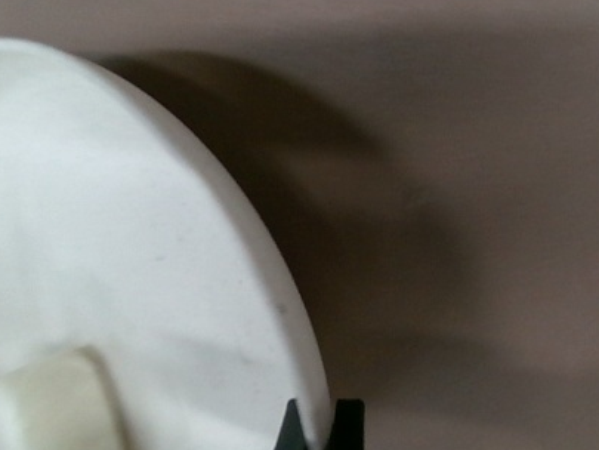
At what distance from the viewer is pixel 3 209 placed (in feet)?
0.723

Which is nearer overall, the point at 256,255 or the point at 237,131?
the point at 256,255

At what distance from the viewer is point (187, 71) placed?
0.180 metres

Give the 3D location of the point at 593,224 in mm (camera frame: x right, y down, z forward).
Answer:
(75, 0, 138)

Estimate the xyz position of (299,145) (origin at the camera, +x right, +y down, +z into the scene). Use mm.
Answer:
(0, -23, 170)

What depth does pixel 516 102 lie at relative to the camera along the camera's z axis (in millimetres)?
138

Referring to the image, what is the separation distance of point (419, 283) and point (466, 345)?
0.023 m

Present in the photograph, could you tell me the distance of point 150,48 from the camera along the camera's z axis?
18.4 centimetres

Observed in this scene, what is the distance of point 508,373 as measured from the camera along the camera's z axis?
0.162 metres

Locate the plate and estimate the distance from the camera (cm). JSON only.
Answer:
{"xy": [108, 234], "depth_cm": 20.1}

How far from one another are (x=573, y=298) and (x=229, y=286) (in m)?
0.100

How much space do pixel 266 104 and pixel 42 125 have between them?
0.249 feet

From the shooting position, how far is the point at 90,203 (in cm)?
20.0

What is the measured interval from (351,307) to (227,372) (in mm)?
48

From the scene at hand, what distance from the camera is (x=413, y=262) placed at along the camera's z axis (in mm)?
165

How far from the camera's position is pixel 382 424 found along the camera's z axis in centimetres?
18.9

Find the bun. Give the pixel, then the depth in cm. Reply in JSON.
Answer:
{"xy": [49, 434], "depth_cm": 21.8}

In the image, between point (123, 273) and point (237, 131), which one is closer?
point (237, 131)

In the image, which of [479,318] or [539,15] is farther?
[479,318]
